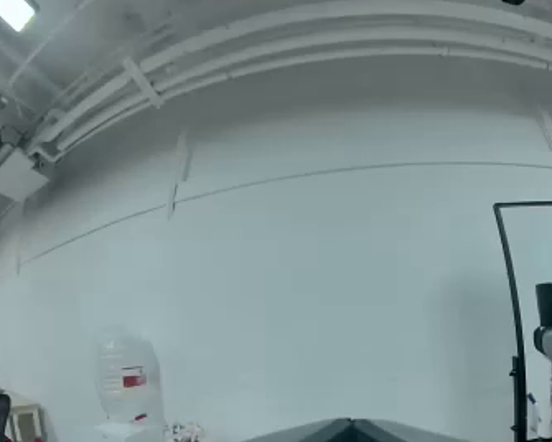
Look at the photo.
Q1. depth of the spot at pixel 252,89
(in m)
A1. 1.856 m.

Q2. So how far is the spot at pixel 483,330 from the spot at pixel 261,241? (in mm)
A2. 1124 mm.

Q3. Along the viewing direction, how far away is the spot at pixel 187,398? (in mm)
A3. 1072 mm.

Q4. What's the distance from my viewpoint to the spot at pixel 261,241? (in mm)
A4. 1272 mm.

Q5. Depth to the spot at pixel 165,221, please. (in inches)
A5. 62.1 in.

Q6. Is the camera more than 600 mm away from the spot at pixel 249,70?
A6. Yep.

